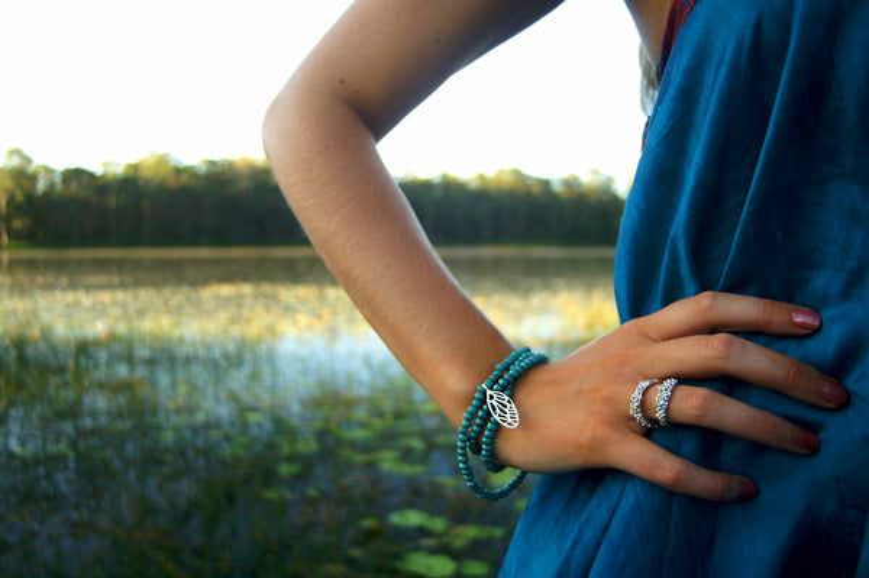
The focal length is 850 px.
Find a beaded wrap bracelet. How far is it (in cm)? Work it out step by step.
Pixel: (491, 419)
Edge pixels: (474, 491), (514, 351)
Size in the image = √((514 - 474)² + (491 - 351)²) = 146 px
Real size ≈ 7.3 cm
Depth = focal length · real size / size in the image = 850 · 7.3 / 146 = 42.5 cm
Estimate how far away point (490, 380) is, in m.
0.42
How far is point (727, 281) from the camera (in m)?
0.38
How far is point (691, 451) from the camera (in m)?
0.37
